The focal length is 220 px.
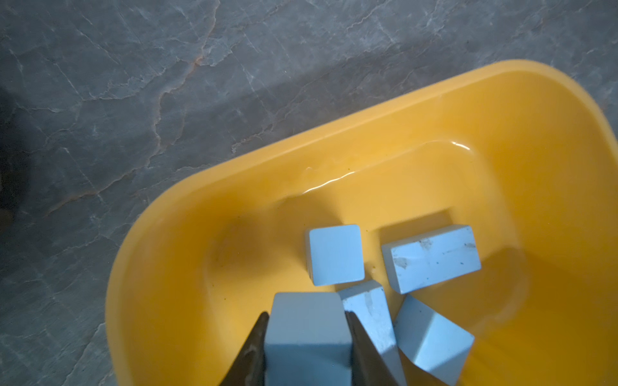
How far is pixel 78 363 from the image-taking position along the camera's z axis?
13.3 cm

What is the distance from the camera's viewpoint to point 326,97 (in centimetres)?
16.6

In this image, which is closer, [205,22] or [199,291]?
[199,291]

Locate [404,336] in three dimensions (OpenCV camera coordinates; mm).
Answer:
(60, 83, 134)

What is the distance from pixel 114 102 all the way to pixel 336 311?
19.0 cm

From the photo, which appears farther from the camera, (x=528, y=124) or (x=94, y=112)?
(x=94, y=112)

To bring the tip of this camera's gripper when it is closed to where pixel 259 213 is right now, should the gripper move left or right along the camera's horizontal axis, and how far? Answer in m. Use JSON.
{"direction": "left", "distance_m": 0.032}

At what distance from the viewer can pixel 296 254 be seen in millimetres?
148

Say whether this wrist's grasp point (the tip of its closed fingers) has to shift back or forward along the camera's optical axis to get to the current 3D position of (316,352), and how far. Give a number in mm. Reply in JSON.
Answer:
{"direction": "back", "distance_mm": 23}

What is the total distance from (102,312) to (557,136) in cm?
28.9

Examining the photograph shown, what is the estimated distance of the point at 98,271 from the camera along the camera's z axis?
139mm

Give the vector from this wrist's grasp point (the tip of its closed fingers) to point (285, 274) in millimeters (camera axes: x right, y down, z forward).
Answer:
(-15, 0, 51)

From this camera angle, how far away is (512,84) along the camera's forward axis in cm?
11.1

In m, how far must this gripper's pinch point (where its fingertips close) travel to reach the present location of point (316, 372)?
0.023

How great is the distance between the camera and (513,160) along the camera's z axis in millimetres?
144

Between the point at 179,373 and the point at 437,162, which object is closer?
the point at 179,373

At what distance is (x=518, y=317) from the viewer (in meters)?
0.151

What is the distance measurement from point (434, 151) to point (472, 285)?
0.097m

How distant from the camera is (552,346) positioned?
0.418 feet

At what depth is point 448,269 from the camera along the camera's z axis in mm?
143

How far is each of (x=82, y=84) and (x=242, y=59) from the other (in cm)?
11.0

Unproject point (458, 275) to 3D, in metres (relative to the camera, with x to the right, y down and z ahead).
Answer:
(0.100, 0.050, 0.143)

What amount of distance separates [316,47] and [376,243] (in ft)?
0.485

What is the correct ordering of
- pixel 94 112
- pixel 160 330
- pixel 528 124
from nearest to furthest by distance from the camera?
pixel 160 330, pixel 528 124, pixel 94 112

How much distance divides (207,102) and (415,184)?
0.535 ft

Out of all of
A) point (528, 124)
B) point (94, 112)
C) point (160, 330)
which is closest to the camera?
point (160, 330)

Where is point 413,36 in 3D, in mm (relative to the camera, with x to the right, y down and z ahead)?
(88, -123, 179)
